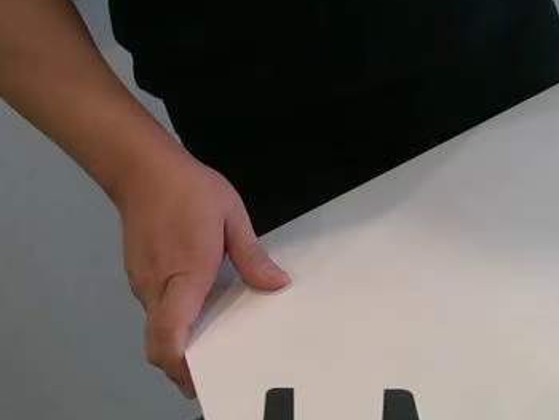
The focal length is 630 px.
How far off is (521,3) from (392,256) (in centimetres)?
24.6

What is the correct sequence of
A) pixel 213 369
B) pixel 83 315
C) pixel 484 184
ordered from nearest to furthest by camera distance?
pixel 213 369 < pixel 484 184 < pixel 83 315

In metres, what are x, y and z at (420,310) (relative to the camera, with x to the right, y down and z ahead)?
(0.071, 0.051, 0.310)

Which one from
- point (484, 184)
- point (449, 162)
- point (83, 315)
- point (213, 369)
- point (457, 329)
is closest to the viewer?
point (457, 329)

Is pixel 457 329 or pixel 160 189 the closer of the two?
pixel 457 329

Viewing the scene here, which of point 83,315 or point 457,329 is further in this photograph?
point 83,315

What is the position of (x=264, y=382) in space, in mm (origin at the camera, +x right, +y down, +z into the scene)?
(-7, 87, 310)

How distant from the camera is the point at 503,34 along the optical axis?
48.1cm

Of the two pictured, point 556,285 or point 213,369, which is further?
point 213,369

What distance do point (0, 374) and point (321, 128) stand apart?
110.5cm

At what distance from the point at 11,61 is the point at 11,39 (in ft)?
0.047

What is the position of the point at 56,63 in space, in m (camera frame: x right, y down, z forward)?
(-0.147, -0.097, 0.425)

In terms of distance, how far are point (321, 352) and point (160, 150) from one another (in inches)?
7.11

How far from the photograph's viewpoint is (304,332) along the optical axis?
33.4 centimetres

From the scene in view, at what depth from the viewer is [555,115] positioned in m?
0.441

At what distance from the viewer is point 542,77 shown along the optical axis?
51.8cm

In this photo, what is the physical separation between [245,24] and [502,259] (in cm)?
24.5

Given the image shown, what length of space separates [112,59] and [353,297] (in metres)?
0.934

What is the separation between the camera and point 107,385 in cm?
139.9

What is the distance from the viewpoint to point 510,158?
413 millimetres

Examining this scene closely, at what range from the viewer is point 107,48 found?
1146 millimetres

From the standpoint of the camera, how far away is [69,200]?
1.227 metres

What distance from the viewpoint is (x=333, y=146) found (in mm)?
508
